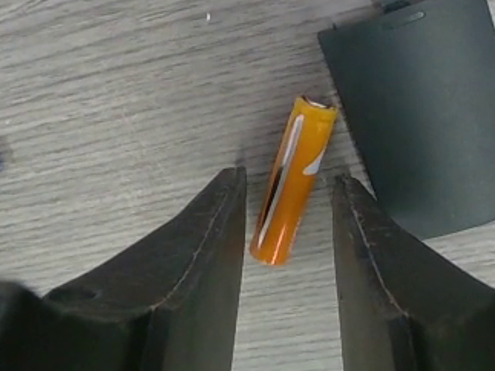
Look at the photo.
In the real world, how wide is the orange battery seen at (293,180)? I'd say 11 mm.
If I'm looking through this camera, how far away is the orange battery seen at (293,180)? Roughly 143 mm.
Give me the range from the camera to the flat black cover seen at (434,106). I'd say 138 mm.
